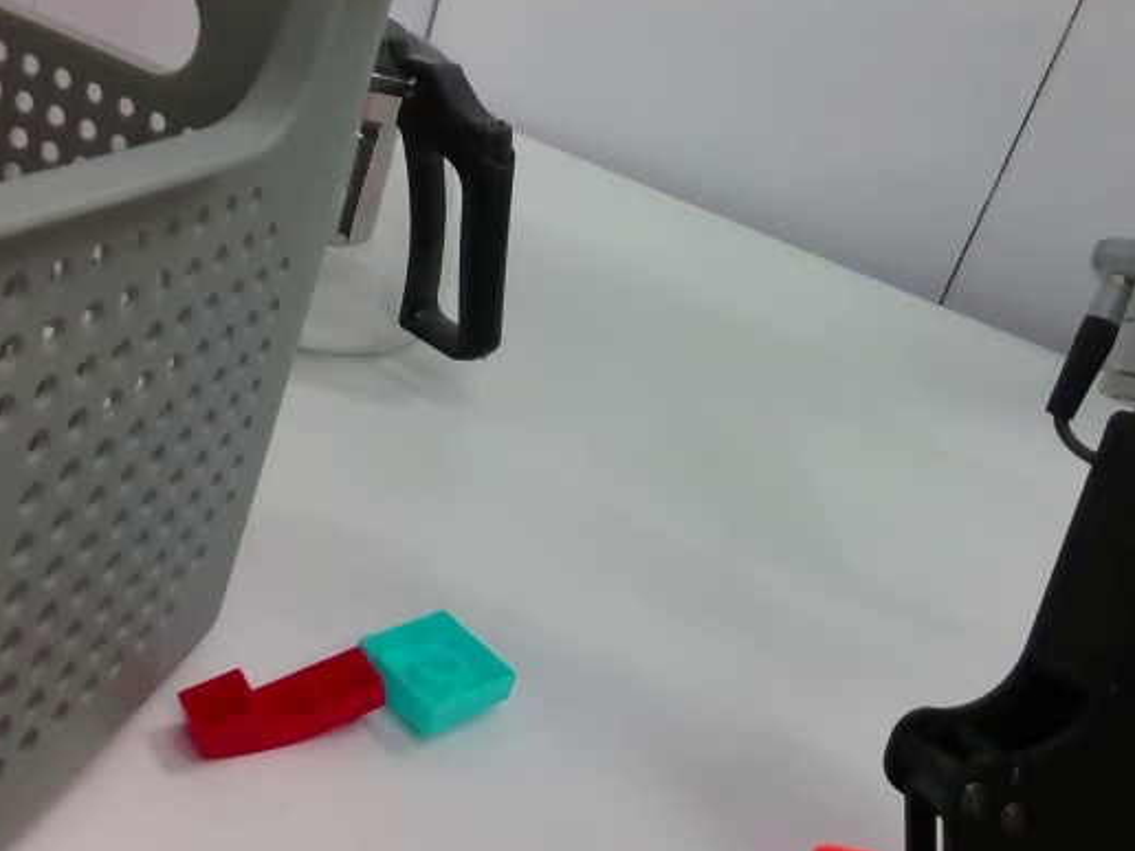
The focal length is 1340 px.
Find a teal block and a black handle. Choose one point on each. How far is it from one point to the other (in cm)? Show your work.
Teal block: at (441, 671), depth ≈ 36.2 cm
Black handle: at (445, 124), depth ≈ 48.4 cm
Gap in the image plane ≈ 17.4 cm
Depth gap = 48.4 - 36.2 = 12.2 cm
Distance = √(gap in the image plane² + depth gap²) = √(17.4² + 12.2²) = 21.3 cm
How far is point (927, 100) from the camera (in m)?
0.837
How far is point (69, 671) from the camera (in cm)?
26.8
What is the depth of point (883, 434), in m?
0.642
